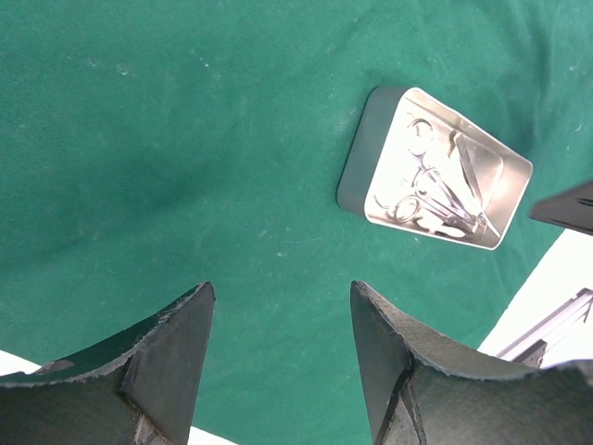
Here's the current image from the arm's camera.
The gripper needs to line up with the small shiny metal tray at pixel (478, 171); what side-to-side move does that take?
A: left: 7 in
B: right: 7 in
B
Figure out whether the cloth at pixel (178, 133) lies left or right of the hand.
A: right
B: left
B
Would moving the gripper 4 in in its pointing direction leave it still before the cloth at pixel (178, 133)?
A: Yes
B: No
B
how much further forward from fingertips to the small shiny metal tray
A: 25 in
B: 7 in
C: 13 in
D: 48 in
B
